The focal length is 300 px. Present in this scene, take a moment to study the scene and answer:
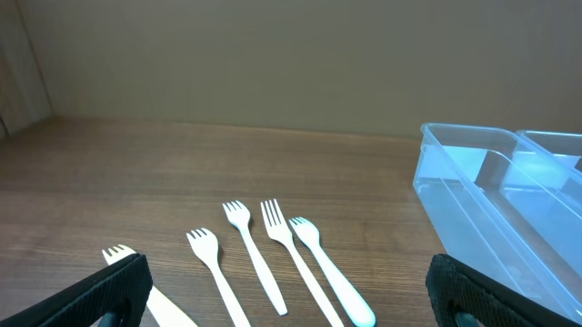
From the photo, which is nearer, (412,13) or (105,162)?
(105,162)

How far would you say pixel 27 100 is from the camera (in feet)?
1.88

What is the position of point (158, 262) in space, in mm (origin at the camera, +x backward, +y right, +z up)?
(-307, -139, -102)

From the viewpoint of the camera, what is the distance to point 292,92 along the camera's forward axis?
0.59 m

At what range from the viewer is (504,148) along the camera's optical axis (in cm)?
42.5

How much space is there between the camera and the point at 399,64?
55.2cm

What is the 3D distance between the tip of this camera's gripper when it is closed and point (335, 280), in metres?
0.22

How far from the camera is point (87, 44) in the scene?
0.57 metres

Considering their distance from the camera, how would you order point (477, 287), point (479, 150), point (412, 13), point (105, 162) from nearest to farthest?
point (477, 287) < point (479, 150) < point (105, 162) < point (412, 13)

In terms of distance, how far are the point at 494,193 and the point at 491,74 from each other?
24.4 centimetres

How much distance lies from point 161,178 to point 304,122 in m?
0.31

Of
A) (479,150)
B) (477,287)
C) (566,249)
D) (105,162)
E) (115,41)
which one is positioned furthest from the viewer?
(115,41)

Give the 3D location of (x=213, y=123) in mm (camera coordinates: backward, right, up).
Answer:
(-630, -167, 86)

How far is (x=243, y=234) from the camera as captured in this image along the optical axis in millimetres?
344

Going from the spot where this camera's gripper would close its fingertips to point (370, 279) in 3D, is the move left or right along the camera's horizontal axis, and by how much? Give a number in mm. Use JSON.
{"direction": "right", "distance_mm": 82}

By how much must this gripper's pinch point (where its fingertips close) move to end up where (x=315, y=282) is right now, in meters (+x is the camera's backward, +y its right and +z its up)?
(-0.198, 0.024, -0.085)

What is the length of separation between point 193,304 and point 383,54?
1.656 ft

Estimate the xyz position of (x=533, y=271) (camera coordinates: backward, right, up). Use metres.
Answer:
(-0.209, 0.173, -0.077)

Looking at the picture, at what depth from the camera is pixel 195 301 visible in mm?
271

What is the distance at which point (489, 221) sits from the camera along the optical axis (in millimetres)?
261

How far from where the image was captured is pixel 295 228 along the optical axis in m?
0.35

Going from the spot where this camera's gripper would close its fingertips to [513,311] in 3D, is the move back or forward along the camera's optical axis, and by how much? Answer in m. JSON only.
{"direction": "back", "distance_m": 0.035}

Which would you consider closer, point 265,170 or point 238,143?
point 265,170

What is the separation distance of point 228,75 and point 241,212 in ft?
1.05

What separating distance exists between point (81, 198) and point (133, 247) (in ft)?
0.44

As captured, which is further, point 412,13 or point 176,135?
point 176,135

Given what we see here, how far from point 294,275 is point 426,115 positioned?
0.46 meters
